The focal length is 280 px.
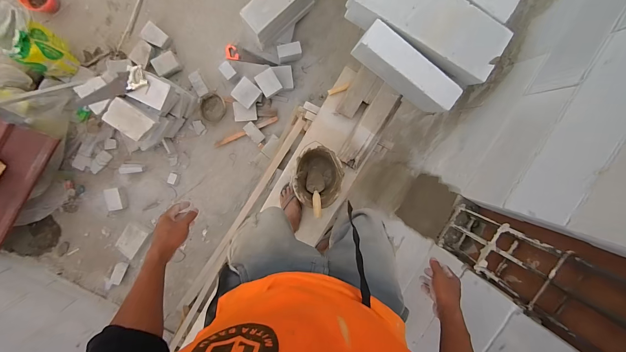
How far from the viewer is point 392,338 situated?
315 millimetres

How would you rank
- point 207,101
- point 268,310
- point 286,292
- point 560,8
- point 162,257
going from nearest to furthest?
point 268,310 → point 286,292 → point 162,257 → point 560,8 → point 207,101

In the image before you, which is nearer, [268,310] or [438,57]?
[268,310]

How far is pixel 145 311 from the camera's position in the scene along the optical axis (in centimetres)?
45.5

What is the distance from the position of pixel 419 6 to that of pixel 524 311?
100.1 cm

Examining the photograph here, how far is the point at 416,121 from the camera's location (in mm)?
1890

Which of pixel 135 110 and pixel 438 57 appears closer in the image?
pixel 438 57

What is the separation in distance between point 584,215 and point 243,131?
2.475 m

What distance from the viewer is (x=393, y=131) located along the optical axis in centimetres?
222.8

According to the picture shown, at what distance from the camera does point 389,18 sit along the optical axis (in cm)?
100.5

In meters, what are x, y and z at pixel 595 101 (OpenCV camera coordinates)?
(0.787, -0.206, 0.771)

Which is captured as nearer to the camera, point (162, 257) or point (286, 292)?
point (286, 292)

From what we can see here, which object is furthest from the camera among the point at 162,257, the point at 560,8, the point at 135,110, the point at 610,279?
the point at 135,110

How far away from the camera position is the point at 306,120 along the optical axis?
1.460 m

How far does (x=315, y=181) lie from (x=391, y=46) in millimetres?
647

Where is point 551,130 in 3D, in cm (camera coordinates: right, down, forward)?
(74.1, -14.2, 85.8)

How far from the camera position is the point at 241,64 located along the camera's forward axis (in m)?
2.669

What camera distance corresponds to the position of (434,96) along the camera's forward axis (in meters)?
1.069

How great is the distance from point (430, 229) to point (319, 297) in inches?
37.18

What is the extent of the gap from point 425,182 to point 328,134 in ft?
1.734

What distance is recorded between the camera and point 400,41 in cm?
102.3

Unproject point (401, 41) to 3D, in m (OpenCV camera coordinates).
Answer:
(0.327, -0.497, 1.022)

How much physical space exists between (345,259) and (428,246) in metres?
0.598
